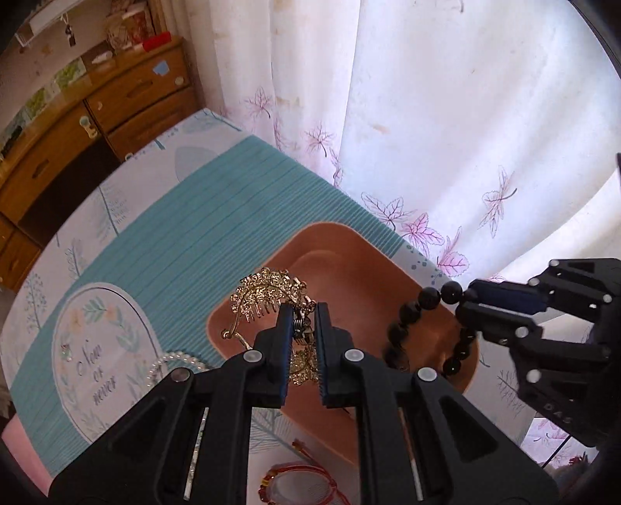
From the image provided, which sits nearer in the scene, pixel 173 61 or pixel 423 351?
pixel 423 351

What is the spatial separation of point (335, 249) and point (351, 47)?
1.042 feet

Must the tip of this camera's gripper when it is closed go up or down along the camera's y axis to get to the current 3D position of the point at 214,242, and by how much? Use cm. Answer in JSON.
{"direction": "up", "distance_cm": 3.6}

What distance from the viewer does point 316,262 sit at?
0.212 meters

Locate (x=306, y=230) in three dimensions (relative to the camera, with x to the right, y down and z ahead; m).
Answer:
(0.001, -0.010, 0.180)

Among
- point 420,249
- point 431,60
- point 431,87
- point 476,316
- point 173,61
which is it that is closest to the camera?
point 476,316

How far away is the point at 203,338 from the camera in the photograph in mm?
181

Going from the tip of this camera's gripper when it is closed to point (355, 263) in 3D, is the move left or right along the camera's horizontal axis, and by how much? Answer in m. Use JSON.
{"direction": "right", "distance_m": 0.044}

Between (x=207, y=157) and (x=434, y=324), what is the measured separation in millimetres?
313

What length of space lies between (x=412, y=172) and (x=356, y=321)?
0.216 meters

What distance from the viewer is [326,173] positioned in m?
0.528

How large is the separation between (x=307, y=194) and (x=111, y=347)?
0.883 ft

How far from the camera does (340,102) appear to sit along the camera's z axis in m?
0.372

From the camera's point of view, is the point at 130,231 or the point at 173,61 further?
the point at 173,61

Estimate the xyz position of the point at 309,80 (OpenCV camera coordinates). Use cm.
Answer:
(0.9, -27.3, 33.1)

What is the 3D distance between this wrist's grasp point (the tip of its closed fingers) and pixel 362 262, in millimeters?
82

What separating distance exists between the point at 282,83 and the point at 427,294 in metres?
0.384

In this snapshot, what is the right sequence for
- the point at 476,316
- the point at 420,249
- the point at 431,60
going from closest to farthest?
the point at 476,316
the point at 431,60
the point at 420,249

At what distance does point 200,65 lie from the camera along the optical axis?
48.1 centimetres

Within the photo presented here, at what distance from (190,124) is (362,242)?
0.320 metres

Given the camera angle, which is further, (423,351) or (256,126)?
(256,126)

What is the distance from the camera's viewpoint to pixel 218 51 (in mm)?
361

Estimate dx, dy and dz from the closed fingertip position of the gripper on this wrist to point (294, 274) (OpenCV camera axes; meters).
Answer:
(-0.008, -0.008, 0.076)

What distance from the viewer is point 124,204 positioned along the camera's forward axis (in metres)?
0.242

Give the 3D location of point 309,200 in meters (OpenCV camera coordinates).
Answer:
(0.005, -0.046, 0.246)

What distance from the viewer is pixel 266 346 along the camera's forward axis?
85 mm

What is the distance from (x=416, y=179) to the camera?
299 millimetres
